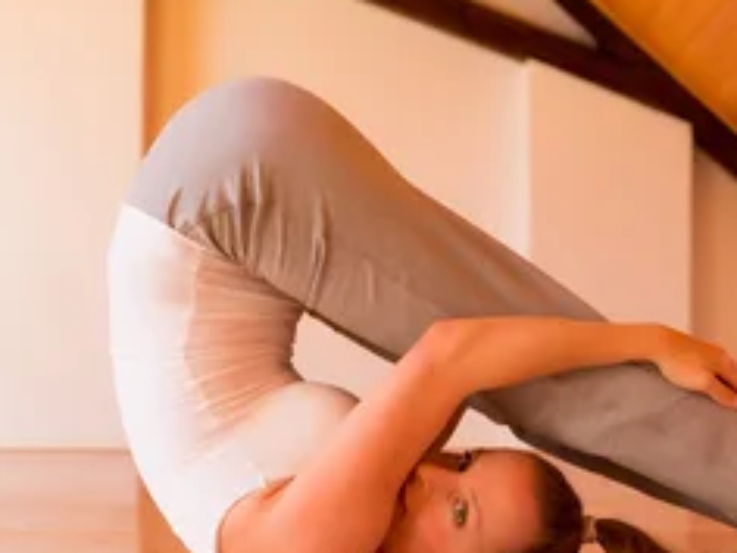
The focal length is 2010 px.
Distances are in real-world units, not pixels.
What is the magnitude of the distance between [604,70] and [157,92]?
1.94 metres

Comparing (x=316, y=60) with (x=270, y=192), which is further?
(x=316, y=60)

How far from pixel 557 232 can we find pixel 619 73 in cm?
73

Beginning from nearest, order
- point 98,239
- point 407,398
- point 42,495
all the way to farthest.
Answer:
point 407,398 < point 42,495 < point 98,239

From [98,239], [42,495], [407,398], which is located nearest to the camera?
[407,398]

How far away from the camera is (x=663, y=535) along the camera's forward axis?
3789 mm

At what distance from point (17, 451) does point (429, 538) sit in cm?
617

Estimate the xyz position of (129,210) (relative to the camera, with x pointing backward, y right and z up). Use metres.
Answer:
(-2.57, -0.30, 0.08)

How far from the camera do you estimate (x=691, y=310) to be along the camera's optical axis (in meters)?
8.68

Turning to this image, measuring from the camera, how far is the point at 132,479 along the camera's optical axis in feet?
20.2

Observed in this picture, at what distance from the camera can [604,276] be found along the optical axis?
331 inches

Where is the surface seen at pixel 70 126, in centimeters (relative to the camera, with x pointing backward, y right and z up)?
(-861, -124, 62)

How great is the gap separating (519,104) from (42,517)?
15.4ft

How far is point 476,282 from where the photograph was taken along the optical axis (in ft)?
7.95

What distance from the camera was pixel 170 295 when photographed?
2.53 meters

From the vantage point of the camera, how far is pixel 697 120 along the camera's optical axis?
8.47 metres

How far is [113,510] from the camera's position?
461 centimetres

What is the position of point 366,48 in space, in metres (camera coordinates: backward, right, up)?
(-8.85, 0.00, 0.99)

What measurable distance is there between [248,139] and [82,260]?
6210 millimetres

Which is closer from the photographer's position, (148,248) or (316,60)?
(148,248)

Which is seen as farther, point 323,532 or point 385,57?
point 385,57

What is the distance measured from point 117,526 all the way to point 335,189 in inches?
72.9

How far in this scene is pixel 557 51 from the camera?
8534mm
